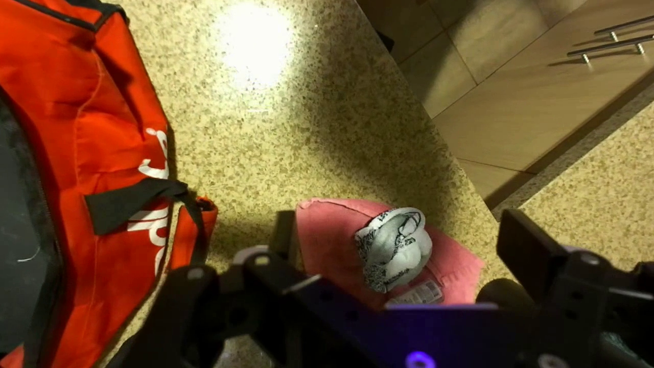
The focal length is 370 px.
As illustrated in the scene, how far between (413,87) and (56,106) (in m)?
1.215

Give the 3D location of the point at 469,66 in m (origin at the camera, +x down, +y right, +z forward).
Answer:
(-0.432, 0.506, 1.360)

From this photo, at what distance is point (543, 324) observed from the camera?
0.080 meters

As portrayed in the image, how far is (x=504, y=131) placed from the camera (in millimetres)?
830

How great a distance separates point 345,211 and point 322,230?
0.122ft

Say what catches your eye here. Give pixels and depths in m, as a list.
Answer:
- pink cloth [327,235]: 0.467 m

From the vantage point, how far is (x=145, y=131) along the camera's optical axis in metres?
0.341

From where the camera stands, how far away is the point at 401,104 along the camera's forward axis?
464 mm

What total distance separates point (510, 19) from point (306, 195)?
4.226 ft

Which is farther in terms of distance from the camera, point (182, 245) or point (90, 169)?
point (182, 245)

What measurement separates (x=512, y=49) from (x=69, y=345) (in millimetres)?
1525

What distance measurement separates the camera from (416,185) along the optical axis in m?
0.485

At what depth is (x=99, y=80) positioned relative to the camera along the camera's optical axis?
10.91 inches

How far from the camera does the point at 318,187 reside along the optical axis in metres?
0.462

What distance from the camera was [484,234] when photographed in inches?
20.21

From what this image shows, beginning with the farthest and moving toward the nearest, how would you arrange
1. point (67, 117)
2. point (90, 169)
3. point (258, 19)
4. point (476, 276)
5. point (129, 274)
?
point (476, 276) > point (258, 19) > point (129, 274) > point (90, 169) > point (67, 117)

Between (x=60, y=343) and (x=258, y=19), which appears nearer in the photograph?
(x=60, y=343)

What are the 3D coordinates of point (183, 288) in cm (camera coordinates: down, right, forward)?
(2.8, -3.9, 10.1)
